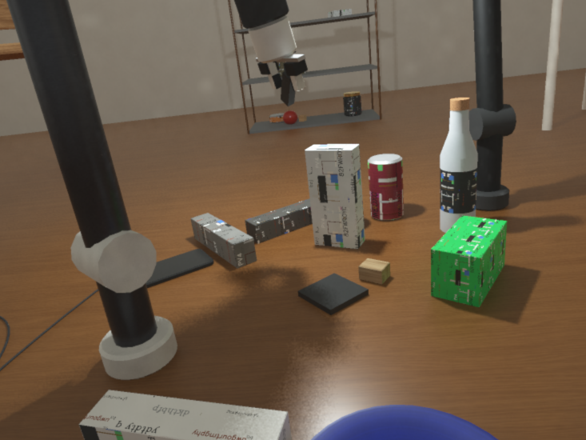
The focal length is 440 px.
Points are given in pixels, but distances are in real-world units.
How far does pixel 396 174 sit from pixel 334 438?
1.815 feet

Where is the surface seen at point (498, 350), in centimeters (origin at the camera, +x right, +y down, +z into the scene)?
(23.0, 14.5, 50.2)

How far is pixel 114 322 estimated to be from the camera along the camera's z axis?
1.680 ft

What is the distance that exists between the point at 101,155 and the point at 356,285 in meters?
0.385

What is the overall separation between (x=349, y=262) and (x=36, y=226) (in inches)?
32.83

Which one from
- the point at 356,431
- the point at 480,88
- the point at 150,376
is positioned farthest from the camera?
the point at 480,88

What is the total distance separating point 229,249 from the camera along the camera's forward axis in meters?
0.767

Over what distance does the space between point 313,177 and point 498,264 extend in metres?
0.318

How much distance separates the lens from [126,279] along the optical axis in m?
0.485

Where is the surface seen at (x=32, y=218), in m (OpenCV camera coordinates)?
(-0.702, -0.005, 1.180)

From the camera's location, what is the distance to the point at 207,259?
2.592 ft

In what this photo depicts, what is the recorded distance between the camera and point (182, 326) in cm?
61.4

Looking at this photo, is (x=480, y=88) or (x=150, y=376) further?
(x=480, y=88)

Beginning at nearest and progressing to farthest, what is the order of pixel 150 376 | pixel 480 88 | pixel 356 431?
pixel 356 431, pixel 150 376, pixel 480 88

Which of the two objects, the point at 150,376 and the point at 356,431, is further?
the point at 150,376

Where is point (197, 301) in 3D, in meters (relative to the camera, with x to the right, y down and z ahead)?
(-0.147, 0.124, 0.675)

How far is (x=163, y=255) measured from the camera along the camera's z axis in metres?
0.849

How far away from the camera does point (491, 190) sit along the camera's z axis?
869 mm

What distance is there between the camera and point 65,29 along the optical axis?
1.340 feet

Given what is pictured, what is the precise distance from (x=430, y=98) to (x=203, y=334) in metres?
2.178

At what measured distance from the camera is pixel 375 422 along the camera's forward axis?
409 mm

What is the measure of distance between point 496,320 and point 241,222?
1.854 feet
